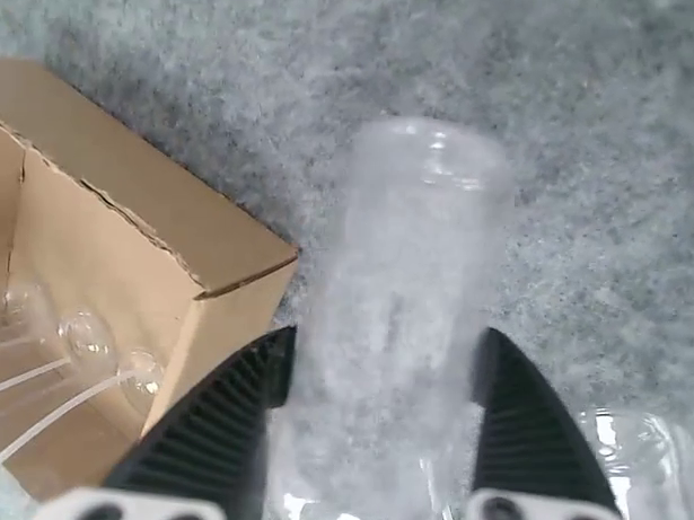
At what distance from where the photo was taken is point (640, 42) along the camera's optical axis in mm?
127

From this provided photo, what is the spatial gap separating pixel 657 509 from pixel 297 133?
17.1 cm

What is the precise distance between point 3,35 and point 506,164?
288 mm

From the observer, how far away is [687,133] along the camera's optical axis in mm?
126

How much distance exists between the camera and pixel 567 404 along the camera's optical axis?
0.161 meters

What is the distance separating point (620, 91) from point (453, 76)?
46mm

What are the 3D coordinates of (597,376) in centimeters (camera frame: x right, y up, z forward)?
(7.7, -3.6, 15.4)

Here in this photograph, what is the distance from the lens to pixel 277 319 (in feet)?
0.703

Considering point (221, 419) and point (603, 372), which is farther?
point (603, 372)

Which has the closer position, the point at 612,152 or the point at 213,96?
the point at 612,152

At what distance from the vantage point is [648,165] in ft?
0.436

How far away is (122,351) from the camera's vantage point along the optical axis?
0.276 meters

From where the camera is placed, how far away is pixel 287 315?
211 millimetres

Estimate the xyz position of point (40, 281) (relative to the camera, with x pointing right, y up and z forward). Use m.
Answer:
(-0.170, -0.012, 0.289)

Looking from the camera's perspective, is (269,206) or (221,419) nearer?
(221,419)

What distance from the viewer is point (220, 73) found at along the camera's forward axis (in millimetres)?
199

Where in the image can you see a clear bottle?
(425,217)
